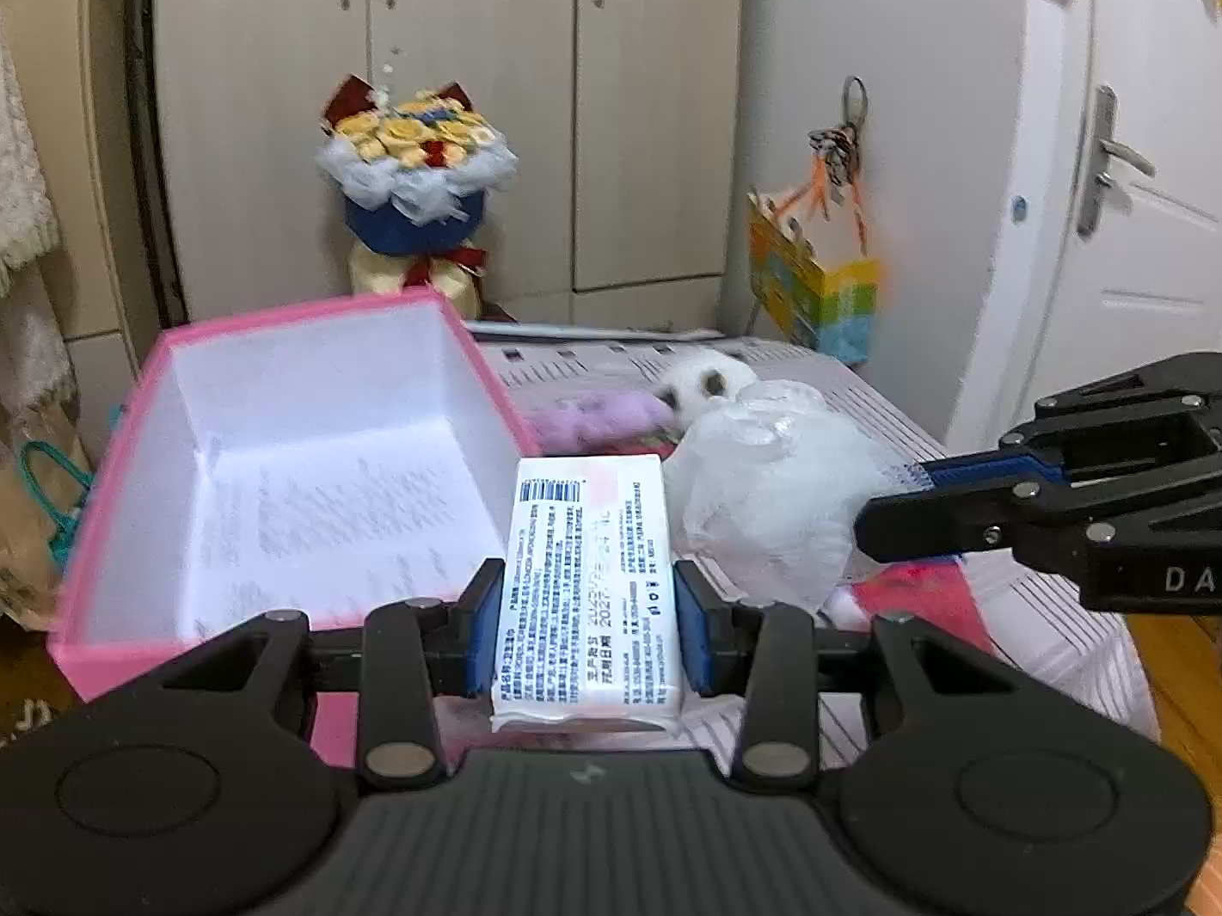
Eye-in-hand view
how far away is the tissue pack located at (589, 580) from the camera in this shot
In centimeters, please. Estimated at 13.3 cm.
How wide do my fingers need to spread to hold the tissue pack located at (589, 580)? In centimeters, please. Around 3.6 cm, I'd say.
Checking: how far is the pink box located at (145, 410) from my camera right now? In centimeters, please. Roughly 31.7 cm from the viewpoint.
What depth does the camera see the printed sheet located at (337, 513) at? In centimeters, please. It's roughly 39.4 cm from the lens.
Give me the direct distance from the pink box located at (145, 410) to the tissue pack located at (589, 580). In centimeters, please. Straight line: 32.2 cm.
